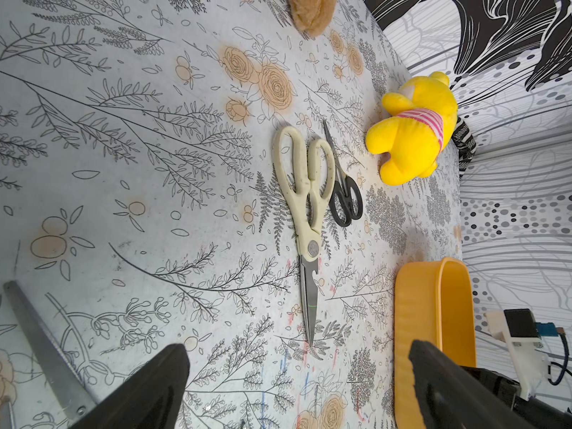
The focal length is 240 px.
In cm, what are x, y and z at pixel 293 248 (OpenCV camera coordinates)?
(0.8, 3.1, 23.2)

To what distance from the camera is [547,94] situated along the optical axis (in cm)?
48.9

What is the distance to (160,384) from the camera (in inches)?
3.19

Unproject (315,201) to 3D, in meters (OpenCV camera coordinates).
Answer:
(0.031, -0.012, 0.244)

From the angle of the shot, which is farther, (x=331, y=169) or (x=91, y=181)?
(x=331, y=169)

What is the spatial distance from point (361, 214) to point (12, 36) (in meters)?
0.314

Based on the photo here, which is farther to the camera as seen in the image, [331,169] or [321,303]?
[331,169]

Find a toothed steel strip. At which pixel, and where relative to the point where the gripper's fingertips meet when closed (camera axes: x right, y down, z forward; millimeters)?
(43, 341), offset (-120, 6, 24)

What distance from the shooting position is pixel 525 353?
273mm

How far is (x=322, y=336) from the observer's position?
24.6 centimetres

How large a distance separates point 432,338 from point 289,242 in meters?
0.218

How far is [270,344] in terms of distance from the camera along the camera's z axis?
0.672 ft

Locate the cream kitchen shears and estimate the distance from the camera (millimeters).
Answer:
(304, 200), 232 millimeters

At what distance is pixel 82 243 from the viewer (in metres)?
0.134

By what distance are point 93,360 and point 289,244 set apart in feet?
0.496

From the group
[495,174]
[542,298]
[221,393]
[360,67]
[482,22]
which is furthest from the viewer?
[495,174]

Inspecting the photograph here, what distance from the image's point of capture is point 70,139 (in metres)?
0.134

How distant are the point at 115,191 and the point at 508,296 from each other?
0.808m

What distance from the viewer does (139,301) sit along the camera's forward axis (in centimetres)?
14.8
